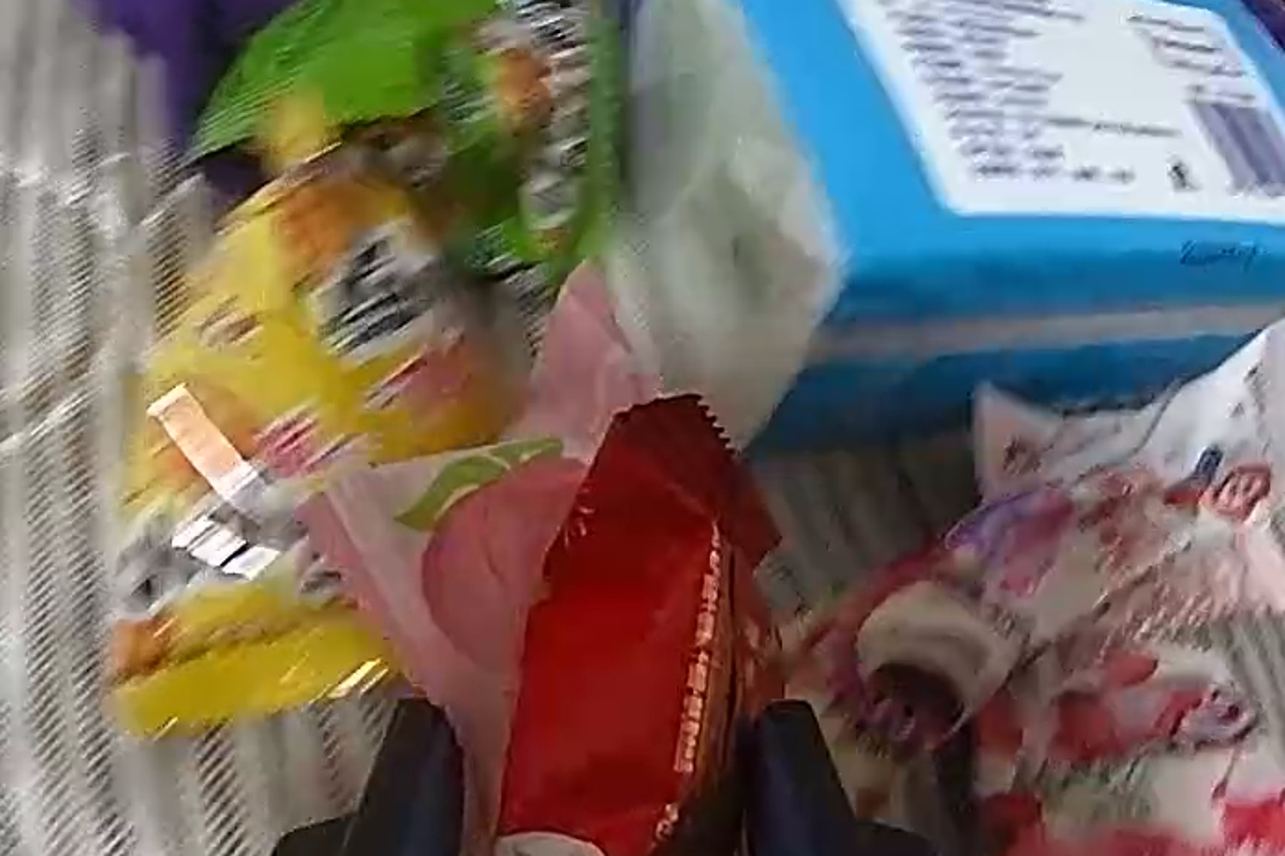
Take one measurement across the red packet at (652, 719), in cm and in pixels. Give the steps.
True size ≈ 2.3 cm
Opposite edges: (518, 689), (731, 738)
Size in pixels = √((731 - 518)² + (738 - 689)²) = 219 px
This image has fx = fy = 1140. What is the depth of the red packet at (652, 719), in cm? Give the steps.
Depth = focal length · true size / size in pixels = 1140 · 2.3 / 219 = 12.0 cm
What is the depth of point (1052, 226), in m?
0.167
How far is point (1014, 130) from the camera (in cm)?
17.5
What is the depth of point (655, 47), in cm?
20.4
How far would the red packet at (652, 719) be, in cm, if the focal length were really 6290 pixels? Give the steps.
Depth = focal length · true size / size in pixels = 6290 · 2.3 / 219 = 66.1 cm
